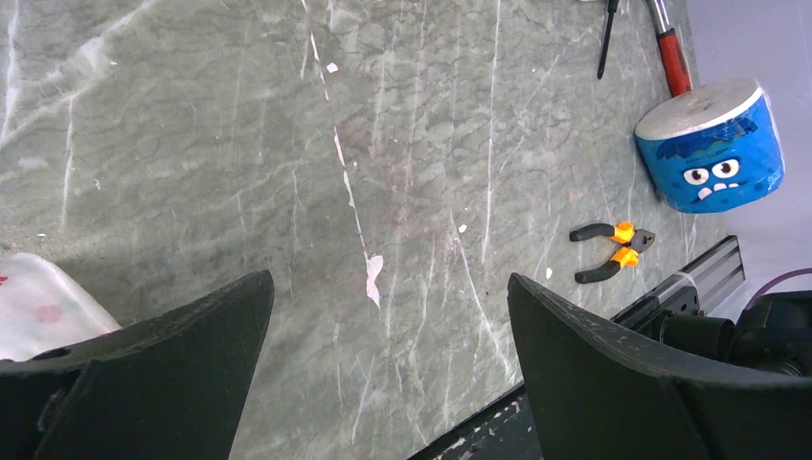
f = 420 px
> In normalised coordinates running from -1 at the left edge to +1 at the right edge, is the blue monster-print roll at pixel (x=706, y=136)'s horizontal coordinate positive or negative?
positive
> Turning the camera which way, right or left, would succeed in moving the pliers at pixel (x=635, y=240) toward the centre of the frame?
right
